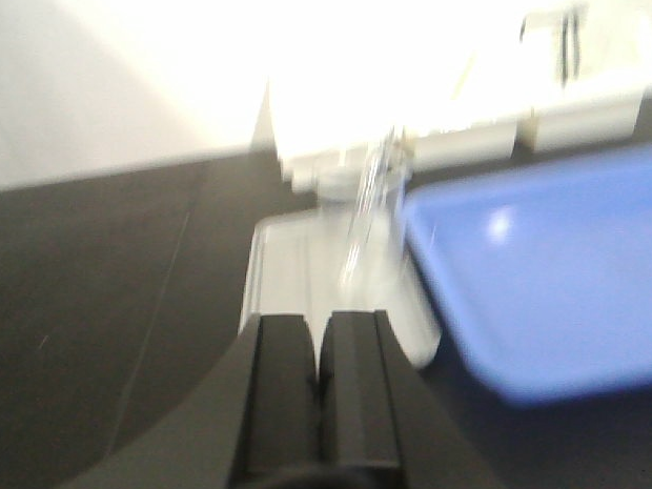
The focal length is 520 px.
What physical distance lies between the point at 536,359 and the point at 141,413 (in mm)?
265

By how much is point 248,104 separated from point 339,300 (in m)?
0.484

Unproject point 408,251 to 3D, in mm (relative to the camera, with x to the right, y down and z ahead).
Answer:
(75, 7, 475)

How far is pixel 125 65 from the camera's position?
770mm

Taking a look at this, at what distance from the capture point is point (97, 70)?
0.769m

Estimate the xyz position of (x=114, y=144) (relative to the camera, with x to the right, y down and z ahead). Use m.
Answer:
(-0.338, -0.160, 0.826)

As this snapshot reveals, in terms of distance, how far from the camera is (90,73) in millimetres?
770

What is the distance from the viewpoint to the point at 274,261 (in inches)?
19.94

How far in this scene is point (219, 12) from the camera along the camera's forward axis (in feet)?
2.455

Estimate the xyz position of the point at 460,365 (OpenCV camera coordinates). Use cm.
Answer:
(8.9, 8.0, 35.5)

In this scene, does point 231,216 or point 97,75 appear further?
point 97,75

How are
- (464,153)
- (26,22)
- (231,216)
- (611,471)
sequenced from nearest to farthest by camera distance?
(611,471)
(231,216)
(464,153)
(26,22)

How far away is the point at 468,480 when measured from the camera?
0.227ft

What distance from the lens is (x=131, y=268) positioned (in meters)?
0.535

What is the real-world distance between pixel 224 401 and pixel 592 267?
417 millimetres

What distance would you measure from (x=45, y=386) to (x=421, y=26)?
688mm

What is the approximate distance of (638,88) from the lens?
632 mm

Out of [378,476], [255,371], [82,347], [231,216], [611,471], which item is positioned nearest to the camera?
[378,476]

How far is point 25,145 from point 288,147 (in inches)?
18.42

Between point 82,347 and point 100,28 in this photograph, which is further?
point 100,28

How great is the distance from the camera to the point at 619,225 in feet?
1.579

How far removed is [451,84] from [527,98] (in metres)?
0.221
